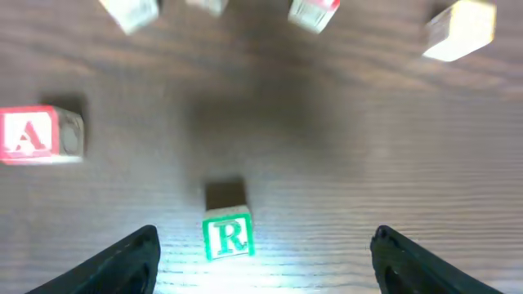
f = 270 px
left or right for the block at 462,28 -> right
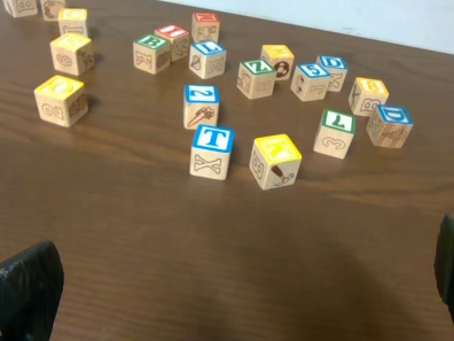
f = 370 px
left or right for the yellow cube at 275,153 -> right
